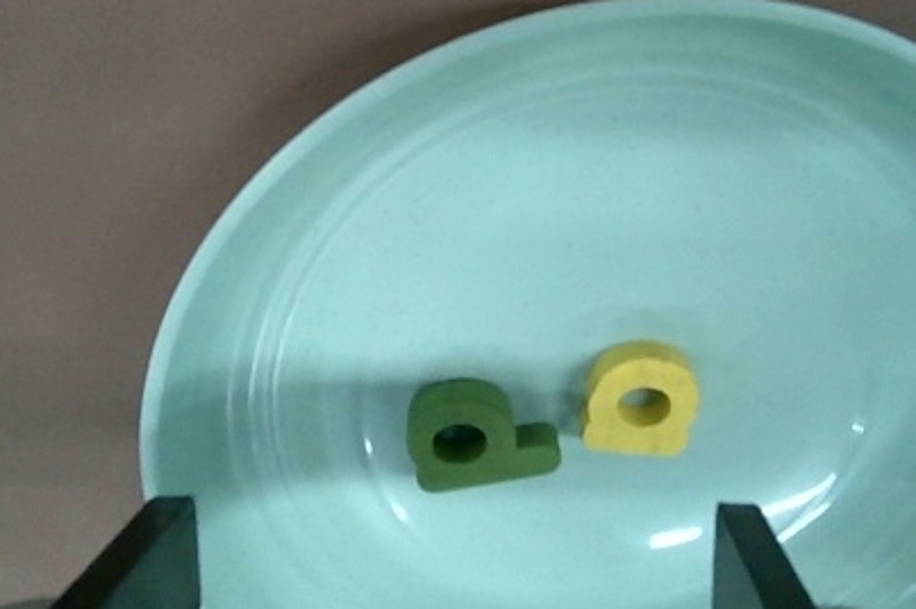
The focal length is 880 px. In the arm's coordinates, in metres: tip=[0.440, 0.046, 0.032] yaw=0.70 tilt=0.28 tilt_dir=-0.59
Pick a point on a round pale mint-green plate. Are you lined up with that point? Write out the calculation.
Round pale mint-green plate: at (880, 223)
Going straight down, the gripper lands at: (459, 430)
Error right in the picture: about 0.090 m
Error up in the picture: about 0.042 m
Picture right, in the arm's axes = (cos(yaw), sin(yaw)) = (cos(0.70), sin(0.70)) = (0.765, 0.644)
Picture up, in the arm's axes = (-sin(yaw), cos(yaw)) = (-0.644, 0.765)
Move = error right * picture right + error up * picture up = 0.090 * (0.765, 0.644) + 0.042 * (-0.644, 0.765) = (0.042, 0.090) m
New position = tip + move = (0.440, 0.046) + (0.042, 0.090) = (0.482, 0.136) m
Distance to move = sqrt(0.042^2 + 0.090^2) = 0.099 m
Lined up (within 0.02 m)? 0.099 >= 0.02, so no
